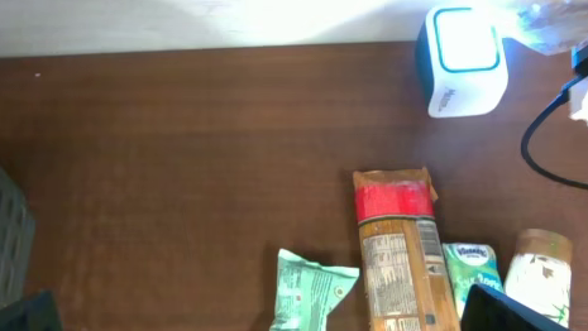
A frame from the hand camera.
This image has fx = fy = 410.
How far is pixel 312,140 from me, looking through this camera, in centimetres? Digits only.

54.1

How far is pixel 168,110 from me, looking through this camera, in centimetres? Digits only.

56.3

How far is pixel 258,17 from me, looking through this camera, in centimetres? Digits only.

57.8

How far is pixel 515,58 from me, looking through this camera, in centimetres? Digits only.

61.3

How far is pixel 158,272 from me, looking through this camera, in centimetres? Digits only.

45.4

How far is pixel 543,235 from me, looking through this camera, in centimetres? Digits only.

44.3

